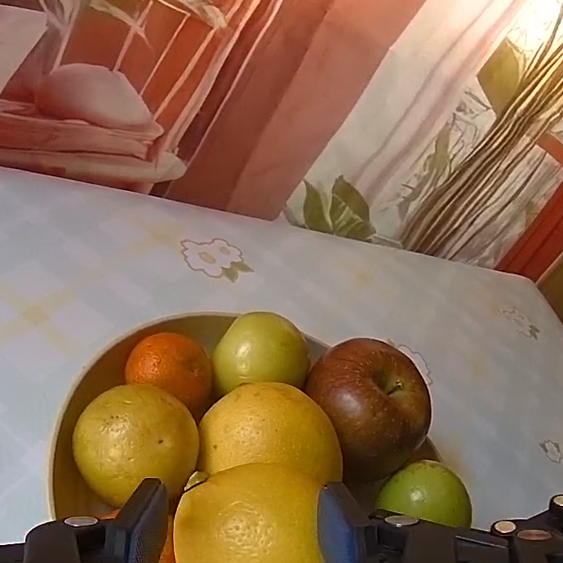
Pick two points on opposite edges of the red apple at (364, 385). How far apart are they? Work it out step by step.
Actual span: about 6.0 cm
Edge pixels: (344, 342), (402, 466)
Span in the image = sqrt((402 - 344)^2 + (466 - 342)^2) = 137 px
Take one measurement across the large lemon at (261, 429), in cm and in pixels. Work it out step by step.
Actual span: about 5.1 cm
Edge pixels: (201, 424), (336, 436)
Span in the image = sqrt((336 - 201)^2 + (436 - 424)^2) = 136 px
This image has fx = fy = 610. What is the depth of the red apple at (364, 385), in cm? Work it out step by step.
Depth = focal length * actual span / span in the image = 610 * 6.0 / 137 = 26.7 cm
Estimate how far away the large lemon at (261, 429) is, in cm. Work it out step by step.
Depth = focal length * actual span / span in the image = 610 * 5.1 / 136 = 22.9 cm
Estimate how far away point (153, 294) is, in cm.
31.9
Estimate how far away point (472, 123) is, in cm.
51.0
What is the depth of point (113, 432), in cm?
20.2
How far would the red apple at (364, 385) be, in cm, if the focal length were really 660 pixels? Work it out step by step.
Depth = focal length * actual span / span in the image = 660 * 6.0 / 137 = 28.9 cm
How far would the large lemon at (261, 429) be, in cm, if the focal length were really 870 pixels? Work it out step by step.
Depth = focal length * actual span / span in the image = 870 * 5.1 / 136 = 32.6 cm
